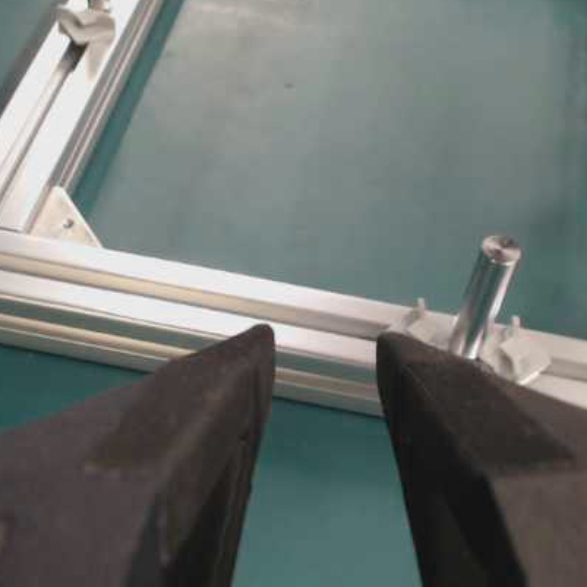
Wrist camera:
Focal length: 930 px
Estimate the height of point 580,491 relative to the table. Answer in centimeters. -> Its height is 23.3 cm.
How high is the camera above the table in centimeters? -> The camera is at 29.0 cm.
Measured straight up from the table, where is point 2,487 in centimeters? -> It's 22.7 cm up.
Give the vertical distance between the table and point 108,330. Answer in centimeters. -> It's 1.6 cm up.
